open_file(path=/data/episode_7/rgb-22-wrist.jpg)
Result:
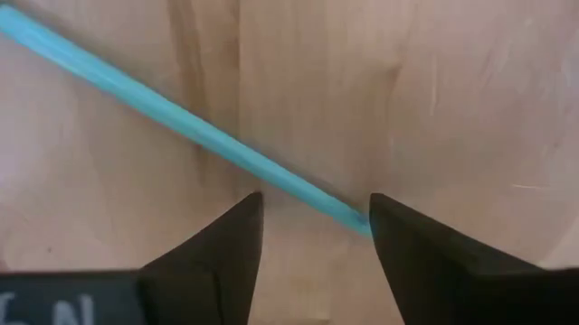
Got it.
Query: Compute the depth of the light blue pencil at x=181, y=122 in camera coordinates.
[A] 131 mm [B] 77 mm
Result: [B] 77 mm
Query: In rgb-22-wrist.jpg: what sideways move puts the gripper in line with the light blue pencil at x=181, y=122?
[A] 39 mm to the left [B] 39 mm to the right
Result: [A] 39 mm to the left
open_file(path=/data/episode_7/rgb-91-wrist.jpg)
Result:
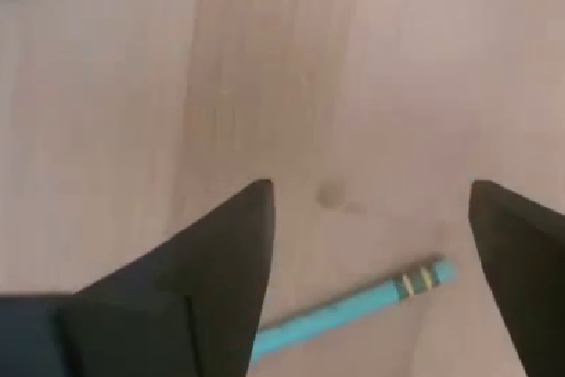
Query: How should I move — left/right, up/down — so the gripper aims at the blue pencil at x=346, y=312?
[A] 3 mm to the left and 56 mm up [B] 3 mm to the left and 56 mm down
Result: [B] 3 mm to the left and 56 mm down
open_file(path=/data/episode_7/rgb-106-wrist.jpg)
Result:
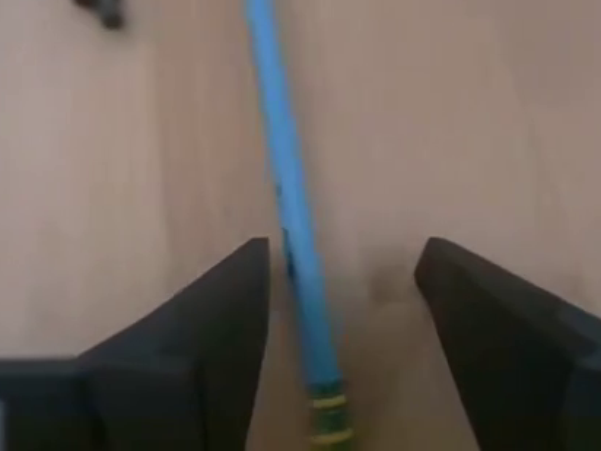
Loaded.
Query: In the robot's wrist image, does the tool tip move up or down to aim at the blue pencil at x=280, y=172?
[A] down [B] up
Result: [B] up
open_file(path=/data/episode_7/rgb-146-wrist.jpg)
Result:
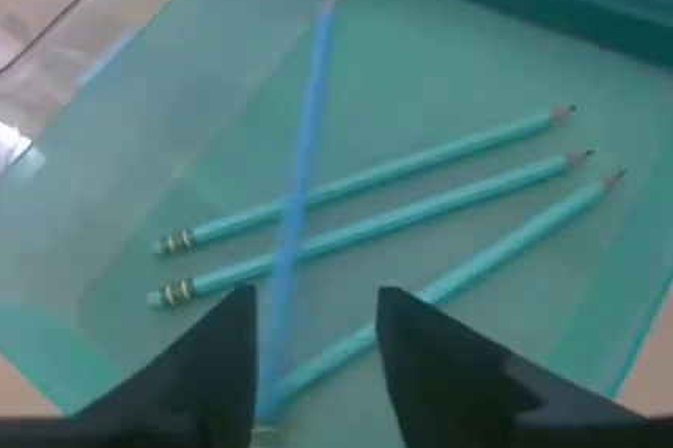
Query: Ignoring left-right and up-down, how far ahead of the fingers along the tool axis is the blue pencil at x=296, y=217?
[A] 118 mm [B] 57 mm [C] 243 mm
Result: [A] 118 mm
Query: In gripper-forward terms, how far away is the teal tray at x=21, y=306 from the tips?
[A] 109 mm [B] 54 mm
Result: [A] 109 mm
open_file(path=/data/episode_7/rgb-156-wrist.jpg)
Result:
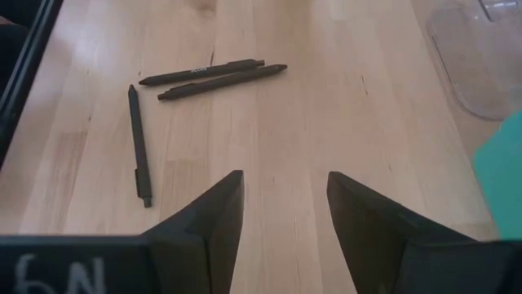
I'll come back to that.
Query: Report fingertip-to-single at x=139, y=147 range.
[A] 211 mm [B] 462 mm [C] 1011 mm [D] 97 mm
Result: [A] 211 mm
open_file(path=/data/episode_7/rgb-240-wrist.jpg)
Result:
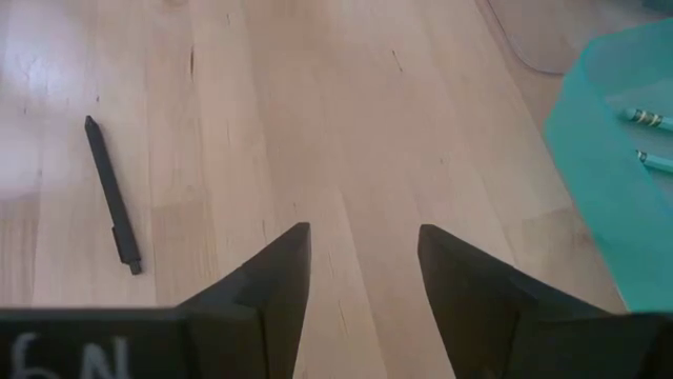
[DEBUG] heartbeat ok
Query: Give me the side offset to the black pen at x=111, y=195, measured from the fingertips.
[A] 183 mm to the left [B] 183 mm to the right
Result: [A] 183 mm to the left
